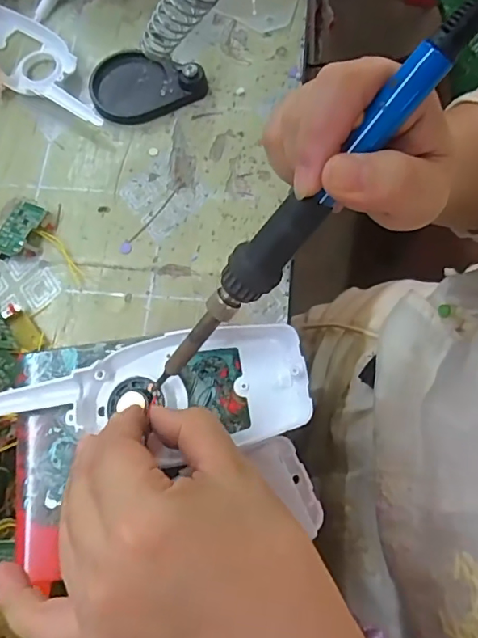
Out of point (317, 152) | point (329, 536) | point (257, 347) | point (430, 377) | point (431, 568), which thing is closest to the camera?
point (317, 152)

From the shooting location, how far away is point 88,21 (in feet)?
1.44

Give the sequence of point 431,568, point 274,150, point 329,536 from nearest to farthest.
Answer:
point 274,150, point 431,568, point 329,536

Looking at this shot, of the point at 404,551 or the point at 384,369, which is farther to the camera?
the point at 384,369

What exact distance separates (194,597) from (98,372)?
0.12 metres

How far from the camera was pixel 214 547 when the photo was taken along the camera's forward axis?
0.17 metres

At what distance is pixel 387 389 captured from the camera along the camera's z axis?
360 mm

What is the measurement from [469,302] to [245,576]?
0.935 ft

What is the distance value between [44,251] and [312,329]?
254mm

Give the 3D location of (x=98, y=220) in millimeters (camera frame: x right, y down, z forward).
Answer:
(-107, -77, 389)

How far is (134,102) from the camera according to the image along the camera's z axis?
40.7 centimetres

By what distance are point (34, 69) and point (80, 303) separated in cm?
21.6

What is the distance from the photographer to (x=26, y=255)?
0.38 meters

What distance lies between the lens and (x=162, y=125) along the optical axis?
1.332ft

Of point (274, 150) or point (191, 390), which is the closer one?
point (274, 150)

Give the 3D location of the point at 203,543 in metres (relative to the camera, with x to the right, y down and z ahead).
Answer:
(-0.011, 0.072, 0.171)

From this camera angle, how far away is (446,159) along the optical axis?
0.20 meters

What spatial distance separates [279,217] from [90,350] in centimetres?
13.2

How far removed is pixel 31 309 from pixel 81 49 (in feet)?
0.78

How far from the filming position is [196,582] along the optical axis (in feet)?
0.56

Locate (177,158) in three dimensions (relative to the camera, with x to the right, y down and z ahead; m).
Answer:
(-0.049, -0.129, 0.398)

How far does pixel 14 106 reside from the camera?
0.42 metres

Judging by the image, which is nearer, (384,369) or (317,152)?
(317,152)
